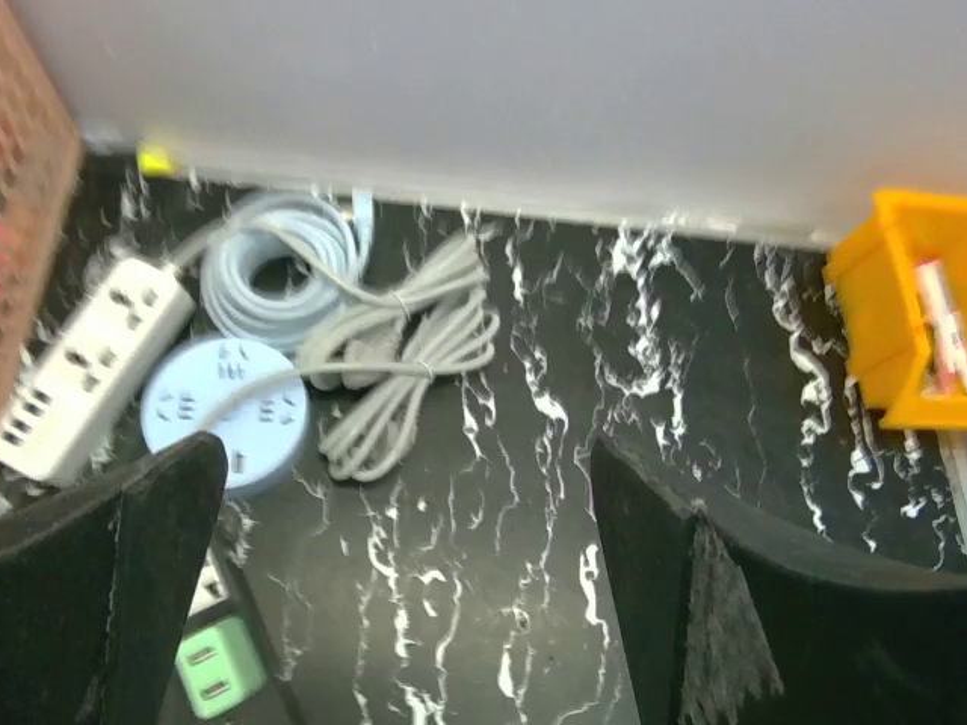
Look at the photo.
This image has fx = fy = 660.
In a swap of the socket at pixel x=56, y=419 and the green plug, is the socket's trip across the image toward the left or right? right
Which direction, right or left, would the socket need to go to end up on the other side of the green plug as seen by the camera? right
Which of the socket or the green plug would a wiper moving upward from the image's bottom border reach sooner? the green plug
